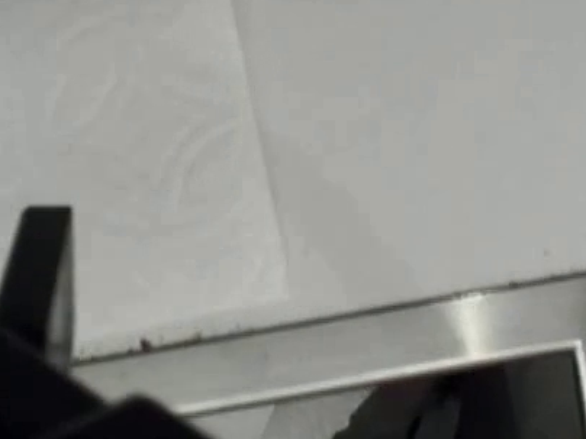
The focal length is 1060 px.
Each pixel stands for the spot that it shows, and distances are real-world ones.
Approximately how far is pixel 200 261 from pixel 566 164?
92 mm

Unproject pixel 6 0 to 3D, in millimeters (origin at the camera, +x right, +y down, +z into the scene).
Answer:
(-69, -53, 249)

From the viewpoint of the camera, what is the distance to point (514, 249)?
0.27 m

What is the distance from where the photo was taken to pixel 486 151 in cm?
26.6

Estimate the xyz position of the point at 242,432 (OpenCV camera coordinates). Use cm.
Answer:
(-1.3, 5.4, 27.7)

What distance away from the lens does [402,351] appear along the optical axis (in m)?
0.27

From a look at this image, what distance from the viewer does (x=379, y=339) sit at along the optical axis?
27.0 centimetres

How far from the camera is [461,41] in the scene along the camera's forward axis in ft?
0.85

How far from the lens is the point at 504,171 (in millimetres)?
267

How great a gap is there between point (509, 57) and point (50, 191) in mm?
116

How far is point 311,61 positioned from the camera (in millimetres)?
258

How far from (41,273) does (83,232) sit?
130 millimetres

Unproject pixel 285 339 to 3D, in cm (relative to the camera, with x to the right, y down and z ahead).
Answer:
(-0.3, 3.0, 26.8)

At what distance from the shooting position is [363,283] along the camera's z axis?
269 mm

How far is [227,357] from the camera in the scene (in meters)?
0.27

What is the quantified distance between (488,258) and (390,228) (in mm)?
25
